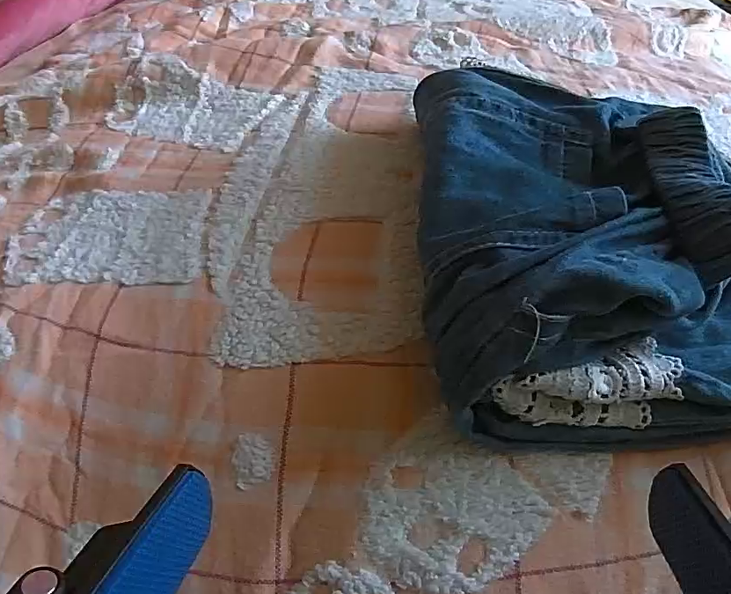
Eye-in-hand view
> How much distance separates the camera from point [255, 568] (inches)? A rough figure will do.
6 inches or so.
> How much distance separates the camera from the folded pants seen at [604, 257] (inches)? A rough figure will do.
6 inches or so.
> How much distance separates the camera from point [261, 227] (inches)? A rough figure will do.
10 inches or so.
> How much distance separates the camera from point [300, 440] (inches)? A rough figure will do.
7 inches or so.
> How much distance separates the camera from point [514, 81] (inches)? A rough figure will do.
10 inches or so.
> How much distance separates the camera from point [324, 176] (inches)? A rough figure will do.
11 inches or so.
